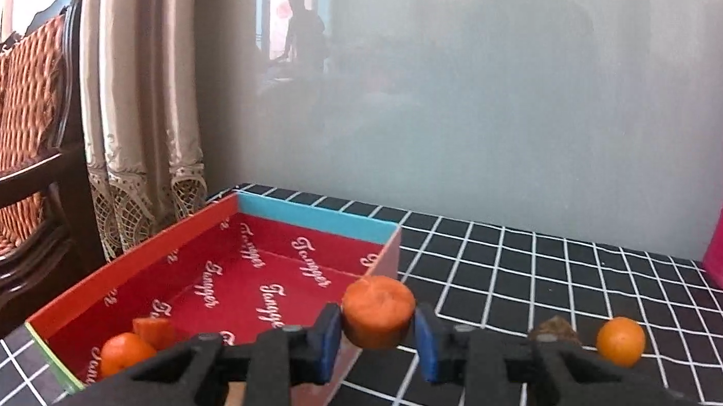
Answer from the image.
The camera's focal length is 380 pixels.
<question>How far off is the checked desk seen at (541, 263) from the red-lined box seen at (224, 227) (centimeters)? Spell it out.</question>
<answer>Thirty-three centimetres</answer>
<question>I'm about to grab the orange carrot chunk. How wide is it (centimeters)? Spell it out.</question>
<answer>Two centimetres</answer>
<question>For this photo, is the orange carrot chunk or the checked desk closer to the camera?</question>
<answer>The orange carrot chunk</answer>
